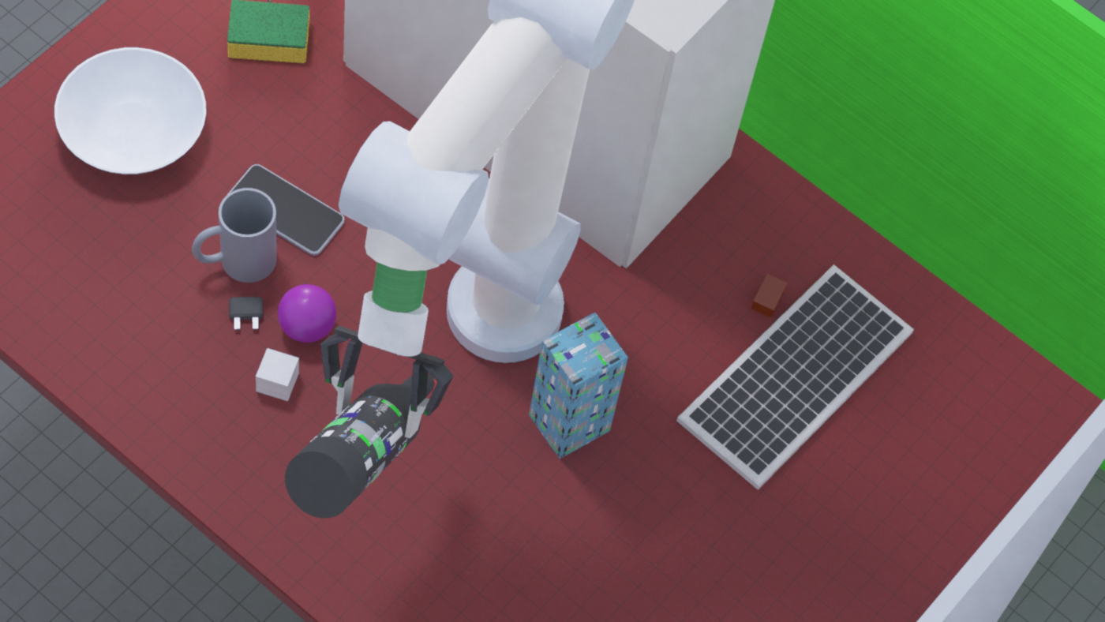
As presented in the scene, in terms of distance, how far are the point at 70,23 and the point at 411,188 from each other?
5.663ft

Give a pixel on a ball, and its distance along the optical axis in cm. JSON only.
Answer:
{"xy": [307, 313], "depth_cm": 299.1}

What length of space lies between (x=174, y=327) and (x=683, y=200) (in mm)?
656

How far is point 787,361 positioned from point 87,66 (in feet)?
3.124

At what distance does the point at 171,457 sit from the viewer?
2.958 m

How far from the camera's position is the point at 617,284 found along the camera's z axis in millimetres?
3124

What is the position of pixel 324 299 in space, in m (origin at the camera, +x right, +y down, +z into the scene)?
(-0.274, -0.014, 3.005)

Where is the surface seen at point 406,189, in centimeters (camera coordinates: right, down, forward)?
(-14.8, -12.3, 255.4)

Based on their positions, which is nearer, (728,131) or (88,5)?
(728,131)

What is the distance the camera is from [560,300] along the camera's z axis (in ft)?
10.058

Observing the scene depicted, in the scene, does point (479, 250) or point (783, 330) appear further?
point (783, 330)

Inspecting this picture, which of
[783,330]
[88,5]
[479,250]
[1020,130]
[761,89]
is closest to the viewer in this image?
[479,250]

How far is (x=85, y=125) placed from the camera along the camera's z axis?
3.153m

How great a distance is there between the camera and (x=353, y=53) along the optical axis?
320.5 centimetres

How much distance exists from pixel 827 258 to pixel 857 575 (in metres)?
0.431

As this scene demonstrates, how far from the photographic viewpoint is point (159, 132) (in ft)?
10.387

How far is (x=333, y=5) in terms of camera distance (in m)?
3.287

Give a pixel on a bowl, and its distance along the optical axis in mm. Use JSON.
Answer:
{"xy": [130, 110], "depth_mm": 3177}

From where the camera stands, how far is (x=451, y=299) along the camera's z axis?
10.016ft
